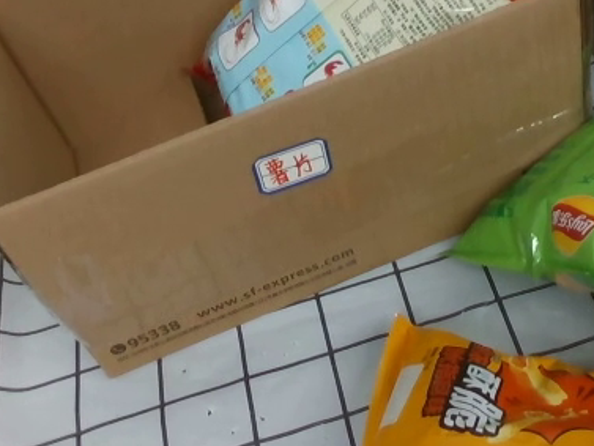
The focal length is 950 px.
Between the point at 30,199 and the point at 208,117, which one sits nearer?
the point at 30,199

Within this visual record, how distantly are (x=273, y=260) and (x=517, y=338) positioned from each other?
0.455ft

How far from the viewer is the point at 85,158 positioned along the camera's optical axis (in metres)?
0.69

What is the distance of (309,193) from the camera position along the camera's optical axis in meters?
0.49

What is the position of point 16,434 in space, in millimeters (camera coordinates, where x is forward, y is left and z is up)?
(549, 156, -118)

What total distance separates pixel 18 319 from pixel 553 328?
32.3 centimetres

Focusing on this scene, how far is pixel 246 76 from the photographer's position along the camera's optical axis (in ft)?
1.92

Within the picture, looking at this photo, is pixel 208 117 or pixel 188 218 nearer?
pixel 188 218

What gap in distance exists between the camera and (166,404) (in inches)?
21.20

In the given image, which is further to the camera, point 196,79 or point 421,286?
point 196,79

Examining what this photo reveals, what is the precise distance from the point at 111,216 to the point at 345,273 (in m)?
0.15

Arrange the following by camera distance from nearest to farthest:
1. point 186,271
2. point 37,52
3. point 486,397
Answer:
point 486,397 < point 186,271 < point 37,52

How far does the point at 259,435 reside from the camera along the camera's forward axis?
51.0 cm

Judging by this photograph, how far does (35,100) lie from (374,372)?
0.971ft

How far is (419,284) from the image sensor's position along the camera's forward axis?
21.51 inches

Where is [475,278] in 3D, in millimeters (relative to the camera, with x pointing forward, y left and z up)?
(539, -102, -32)

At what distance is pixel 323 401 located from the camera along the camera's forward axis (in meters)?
0.51

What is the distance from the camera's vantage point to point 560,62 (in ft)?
1.57

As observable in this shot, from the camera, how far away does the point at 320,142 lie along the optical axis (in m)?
0.47

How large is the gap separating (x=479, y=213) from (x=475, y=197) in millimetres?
15

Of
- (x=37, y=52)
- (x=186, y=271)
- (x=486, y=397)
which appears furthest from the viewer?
(x=37, y=52)

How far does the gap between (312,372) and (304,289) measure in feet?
0.17

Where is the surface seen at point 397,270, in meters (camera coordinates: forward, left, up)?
(0.557, -0.059, -0.028)
